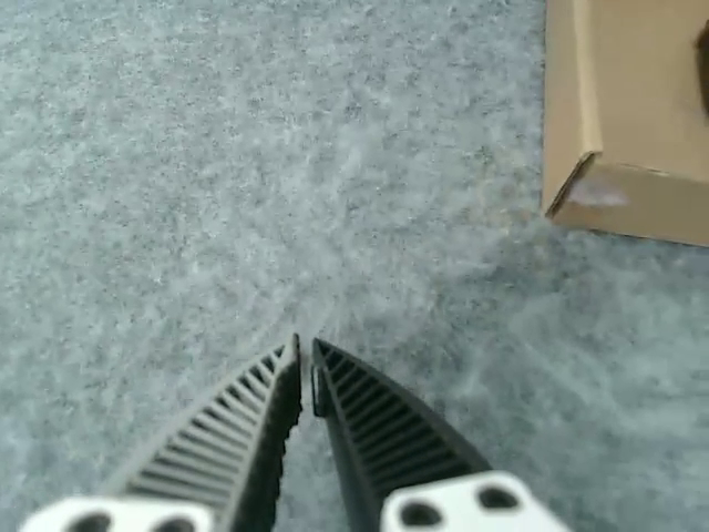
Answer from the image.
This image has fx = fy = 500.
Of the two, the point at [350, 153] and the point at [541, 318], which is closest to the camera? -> point at [541, 318]
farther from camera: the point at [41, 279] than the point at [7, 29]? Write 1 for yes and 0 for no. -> 0
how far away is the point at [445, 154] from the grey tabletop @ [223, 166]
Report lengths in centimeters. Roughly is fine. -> 9
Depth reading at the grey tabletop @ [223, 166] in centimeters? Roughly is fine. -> 20
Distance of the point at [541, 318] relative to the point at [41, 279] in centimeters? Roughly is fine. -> 18
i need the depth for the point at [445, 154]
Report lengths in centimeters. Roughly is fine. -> 20
